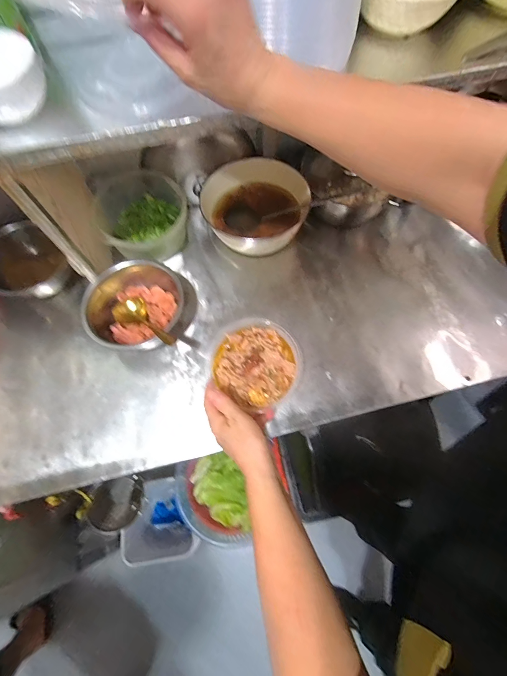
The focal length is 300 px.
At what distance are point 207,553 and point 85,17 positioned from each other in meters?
1.314

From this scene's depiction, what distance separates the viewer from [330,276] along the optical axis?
57.4 centimetres

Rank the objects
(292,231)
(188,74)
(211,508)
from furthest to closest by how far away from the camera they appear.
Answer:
1. (211,508)
2. (292,231)
3. (188,74)

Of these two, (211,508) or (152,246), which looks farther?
(211,508)

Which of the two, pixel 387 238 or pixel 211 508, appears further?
pixel 211 508

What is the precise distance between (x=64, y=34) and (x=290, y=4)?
0.903 feet

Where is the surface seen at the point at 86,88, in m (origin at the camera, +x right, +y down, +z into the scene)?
(-0.213, -0.319, 0.383)

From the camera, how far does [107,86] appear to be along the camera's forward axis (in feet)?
1.230

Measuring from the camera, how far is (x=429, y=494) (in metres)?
0.598

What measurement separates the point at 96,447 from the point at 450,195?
22.02 inches

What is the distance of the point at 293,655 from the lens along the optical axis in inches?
10.06

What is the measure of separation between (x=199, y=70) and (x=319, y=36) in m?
0.192

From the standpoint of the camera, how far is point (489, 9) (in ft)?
1.263

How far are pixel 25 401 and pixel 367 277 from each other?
64.2cm

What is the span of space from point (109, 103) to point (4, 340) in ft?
1.514

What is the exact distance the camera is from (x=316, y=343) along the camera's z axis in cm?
52.9

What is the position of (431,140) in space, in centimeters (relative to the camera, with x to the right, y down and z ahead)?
(14.2, -15.8, 24.0)

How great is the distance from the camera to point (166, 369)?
0.524 meters

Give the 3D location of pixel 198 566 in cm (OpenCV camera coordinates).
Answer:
(-18.8, 77.7, 102.0)

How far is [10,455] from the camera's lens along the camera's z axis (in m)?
0.466

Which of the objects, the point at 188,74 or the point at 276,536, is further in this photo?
the point at 276,536

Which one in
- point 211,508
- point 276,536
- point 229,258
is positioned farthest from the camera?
point 211,508

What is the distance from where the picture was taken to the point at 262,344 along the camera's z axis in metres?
0.466
